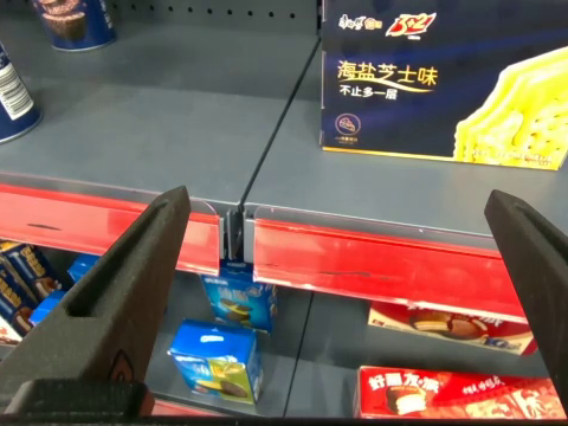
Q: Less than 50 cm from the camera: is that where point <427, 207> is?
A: Yes.
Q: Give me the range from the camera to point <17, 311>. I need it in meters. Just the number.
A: 0.510
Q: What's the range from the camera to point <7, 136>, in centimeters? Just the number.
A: 31.2
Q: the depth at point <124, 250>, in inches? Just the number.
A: 3.7
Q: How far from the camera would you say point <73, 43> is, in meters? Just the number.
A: 0.423
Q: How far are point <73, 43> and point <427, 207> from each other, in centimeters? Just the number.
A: 40.4
